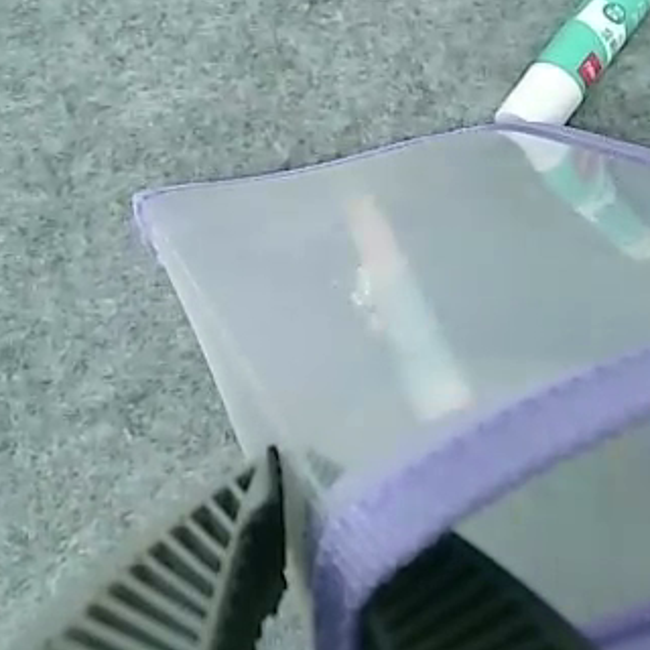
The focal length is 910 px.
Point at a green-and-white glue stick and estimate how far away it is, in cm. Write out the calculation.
Location: (588, 43)
Opposite edges: (571, 21), (615, 53)
Apparent size = sqrt((615 - 571)^2 + (53 - 21)^2) = 54 px
Physical size ≈ 1.8 cm
Distance from the camera = focal length * physical size / apparent size = 910 * 1.8 / 54 = 30.3 cm
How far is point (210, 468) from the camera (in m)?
0.28
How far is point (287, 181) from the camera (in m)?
0.28
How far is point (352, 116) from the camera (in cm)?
30.6
